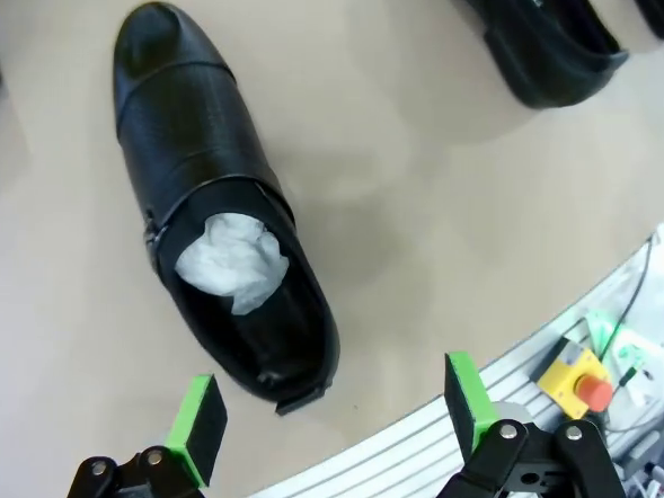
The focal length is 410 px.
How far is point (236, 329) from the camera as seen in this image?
0.746 feet

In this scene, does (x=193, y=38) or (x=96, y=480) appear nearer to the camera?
(x=96, y=480)

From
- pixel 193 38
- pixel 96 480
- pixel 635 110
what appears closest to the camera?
pixel 96 480

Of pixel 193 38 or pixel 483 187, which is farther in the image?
pixel 483 187

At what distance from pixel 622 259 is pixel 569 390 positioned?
0.189 metres

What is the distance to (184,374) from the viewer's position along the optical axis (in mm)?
281

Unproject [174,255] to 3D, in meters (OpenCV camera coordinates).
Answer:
(-0.077, 0.003, 0.189)

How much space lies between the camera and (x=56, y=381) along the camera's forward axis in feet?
0.877

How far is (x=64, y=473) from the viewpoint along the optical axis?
0.276 meters

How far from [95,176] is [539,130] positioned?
345mm

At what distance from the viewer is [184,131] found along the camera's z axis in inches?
8.01

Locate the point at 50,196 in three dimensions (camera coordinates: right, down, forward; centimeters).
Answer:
(-20.9, -4.0, 25.3)

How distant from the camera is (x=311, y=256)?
284 mm

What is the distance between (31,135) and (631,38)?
56.1cm

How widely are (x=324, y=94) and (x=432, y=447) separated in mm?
431

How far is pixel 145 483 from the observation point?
83 mm

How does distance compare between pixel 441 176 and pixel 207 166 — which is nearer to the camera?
pixel 207 166

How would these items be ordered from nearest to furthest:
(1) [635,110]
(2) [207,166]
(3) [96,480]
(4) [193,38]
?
(3) [96,480]
(2) [207,166]
(4) [193,38]
(1) [635,110]

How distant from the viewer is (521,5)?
0.684ft

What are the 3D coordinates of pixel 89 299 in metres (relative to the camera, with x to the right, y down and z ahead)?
(-0.179, 0.037, 0.265)

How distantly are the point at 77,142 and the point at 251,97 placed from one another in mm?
134

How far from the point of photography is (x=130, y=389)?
0.907 ft

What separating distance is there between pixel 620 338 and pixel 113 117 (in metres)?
0.629
